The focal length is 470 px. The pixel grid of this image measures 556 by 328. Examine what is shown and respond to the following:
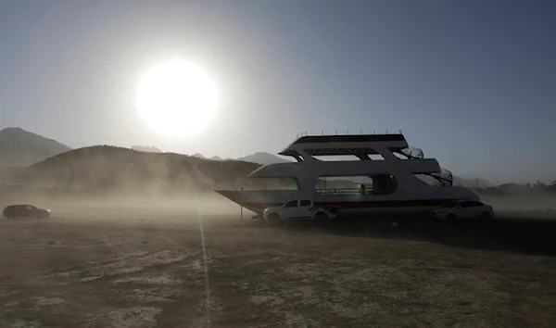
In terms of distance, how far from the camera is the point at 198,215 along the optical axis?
4250 centimetres

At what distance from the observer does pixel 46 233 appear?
78.4 ft

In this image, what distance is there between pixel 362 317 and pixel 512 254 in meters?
9.78

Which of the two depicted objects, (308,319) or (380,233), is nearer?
(308,319)

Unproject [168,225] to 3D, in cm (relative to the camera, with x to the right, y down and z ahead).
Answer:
(-683, 383, 2917)

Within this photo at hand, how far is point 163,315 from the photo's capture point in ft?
28.6

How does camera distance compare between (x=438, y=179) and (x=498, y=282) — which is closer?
(x=498, y=282)

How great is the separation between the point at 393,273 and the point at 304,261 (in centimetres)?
310

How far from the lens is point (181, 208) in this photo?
62.9 m

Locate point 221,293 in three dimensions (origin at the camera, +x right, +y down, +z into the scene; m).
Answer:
(-1.26, 2.90, 10.52)

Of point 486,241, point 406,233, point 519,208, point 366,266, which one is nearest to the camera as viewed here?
point 366,266

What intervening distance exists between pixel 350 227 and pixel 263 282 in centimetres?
1553

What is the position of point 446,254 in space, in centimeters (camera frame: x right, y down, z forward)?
(577, 310, 1609)

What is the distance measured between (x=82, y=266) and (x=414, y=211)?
75.9 feet

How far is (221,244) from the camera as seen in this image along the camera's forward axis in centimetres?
1911

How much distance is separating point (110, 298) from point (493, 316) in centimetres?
757

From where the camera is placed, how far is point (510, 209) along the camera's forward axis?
48.4 m

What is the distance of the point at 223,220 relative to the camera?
1346 inches

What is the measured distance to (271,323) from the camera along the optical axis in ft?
26.7

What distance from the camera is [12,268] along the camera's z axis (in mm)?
13555

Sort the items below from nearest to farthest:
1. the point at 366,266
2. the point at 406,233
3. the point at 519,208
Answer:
the point at 366,266
the point at 406,233
the point at 519,208

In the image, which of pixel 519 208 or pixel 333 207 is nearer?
pixel 333 207

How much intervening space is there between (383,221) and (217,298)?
22.3 m
